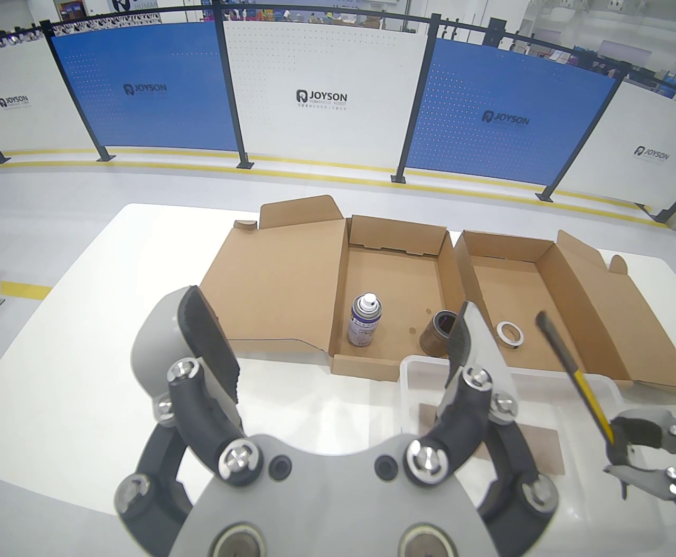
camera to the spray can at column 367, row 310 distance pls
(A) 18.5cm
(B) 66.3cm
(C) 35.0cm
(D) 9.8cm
C
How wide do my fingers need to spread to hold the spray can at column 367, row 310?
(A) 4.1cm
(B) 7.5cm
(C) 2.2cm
A
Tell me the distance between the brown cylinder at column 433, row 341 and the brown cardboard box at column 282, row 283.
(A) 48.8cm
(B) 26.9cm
B
